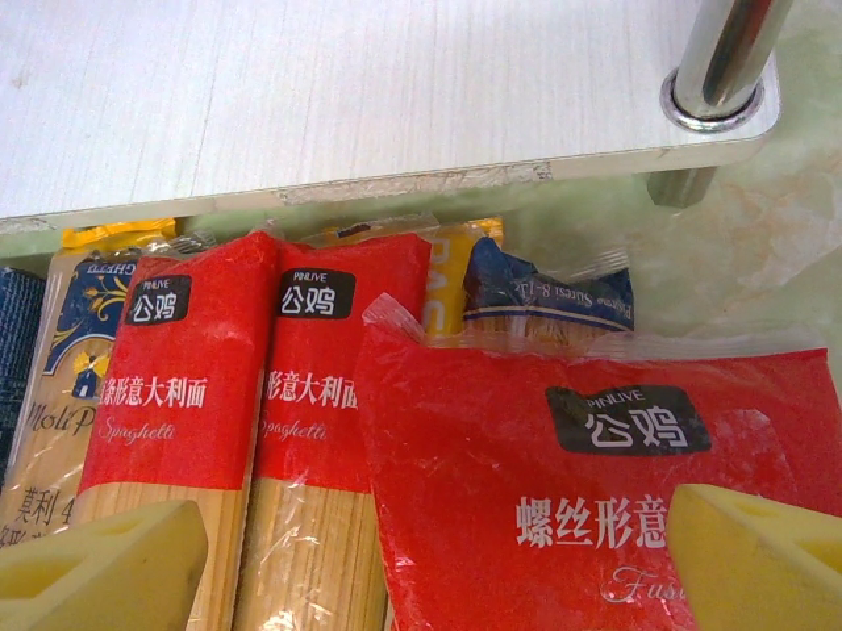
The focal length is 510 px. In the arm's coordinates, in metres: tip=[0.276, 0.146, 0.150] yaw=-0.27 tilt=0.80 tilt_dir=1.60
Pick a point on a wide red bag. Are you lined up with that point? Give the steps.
Wide red bag: at (591, 501)
Spot straight below the gripper: (492, 504)
Gap right in the image ≈ 0.026 m
Gap up in the image ≈ 0.000 m
Image right, in the arm's axes = (cos(yaw), sin(yaw)) = (cos(-0.27), sin(-0.27)) = (0.964, -0.267)
Image up, in the arm's axes = (-sin(yaw), cos(yaw)) = (0.267, 0.964)
Move = gap right × image right + gap up × image up = 0.026 × (0.964, -0.267) + 0.000 × (0.267, 0.964) = (0.025, -0.007) m
Target = tip + move = (0.276, 0.146) + (0.025, -0.007) = (0.301, 0.139) m
Length of the move = √(0.025² + (-0.007)²) = 0.026 m
Lined up (within 0.02 m)? 0.026 ≥ 0.02, so no
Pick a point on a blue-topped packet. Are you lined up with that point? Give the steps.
Blue-topped packet: at (545, 291)
Spot straight below the gripper: (492, 504)
Gap right in the image ≈ 0.017 m
Gap up in the image ≈ 0.076 m
Image right, in the arm's axes = (cos(yaw), sin(yaw)) = (cos(-0.27), sin(-0.27)) = (0.964, -0.267)
Image up, in the arm's axes = (-sin(yaw), cos(yaw)) = (0.267, 0.964)
Move = gap right × image right + gap up × image up = 0.017 × (0.964, -0.267) + 0.076 × (0.267, 0.964) = (0.037, 0.069) m
Target = tip + move = (0.276, 0.146) + (0.037, 0.069) = (0.313, 0.215) m
Length of the move = √(0.037² + 0.069²) = 0.078 m
Lined up (within 0.02 m)? 0.078 ≥ 0.02, so no
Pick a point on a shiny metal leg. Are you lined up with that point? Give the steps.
Shiny metal leg: at (725, 53)
Spot straight below the gripper: (492, 504)
Gap right in the image ≈ 0.080 m
Gap up in the image ≈ 0.124 m
Image right, in the arm's axes = (cos(yaw), sin(yaw)) = (cos(-0.27), sin(-0.27)) = (0.964, -0.267)
Image up, in the arm's axes = (-sin(yaw), cos(yaw)) = (0.267, 0.964)
Move = gap right × image right + gap up × image up = 0.080 × (0.964, -0.267) + 0.124 × (0.267, 0.964) = (0.110, 0.098) m
Target = tip + move = (0.276, 0.146) + (0.110, 0.098) = (0.386, 0.244) m
Length of the move = √(0.110² + 0.098²) = 0.147 m
Lined up (within 0.02 m)? 0.147 ≥ 0.02, so no
